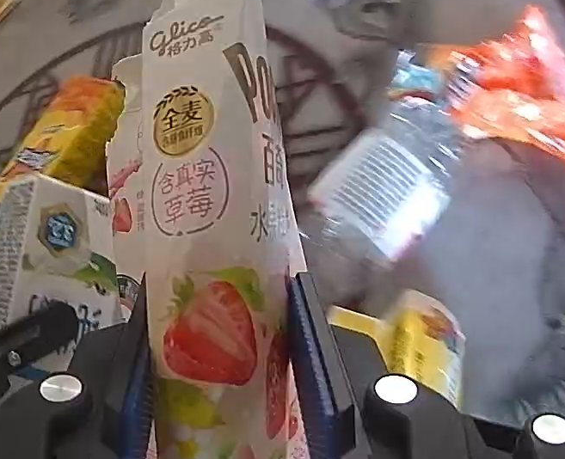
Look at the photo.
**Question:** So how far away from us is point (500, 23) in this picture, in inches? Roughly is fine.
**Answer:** 14 in

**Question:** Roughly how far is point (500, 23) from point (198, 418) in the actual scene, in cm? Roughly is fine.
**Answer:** 38 cm

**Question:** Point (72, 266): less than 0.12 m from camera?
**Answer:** no

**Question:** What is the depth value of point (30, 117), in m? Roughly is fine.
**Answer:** 0.47 m

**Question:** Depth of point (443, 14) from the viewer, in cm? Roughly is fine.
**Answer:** 38 cm

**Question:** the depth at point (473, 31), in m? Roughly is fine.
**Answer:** 0.37 m

